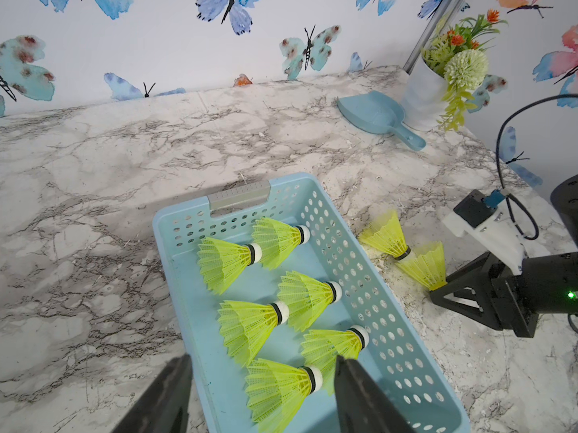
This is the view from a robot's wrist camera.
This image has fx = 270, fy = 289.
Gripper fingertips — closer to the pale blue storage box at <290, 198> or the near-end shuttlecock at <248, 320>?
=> the near-end shuttlecock
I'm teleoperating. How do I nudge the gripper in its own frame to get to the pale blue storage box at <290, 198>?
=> right 0.041 m / down 0.056 m / forward 0.275 m
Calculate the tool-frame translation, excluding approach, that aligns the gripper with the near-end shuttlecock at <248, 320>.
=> left 0.014 m / down 0.130 m
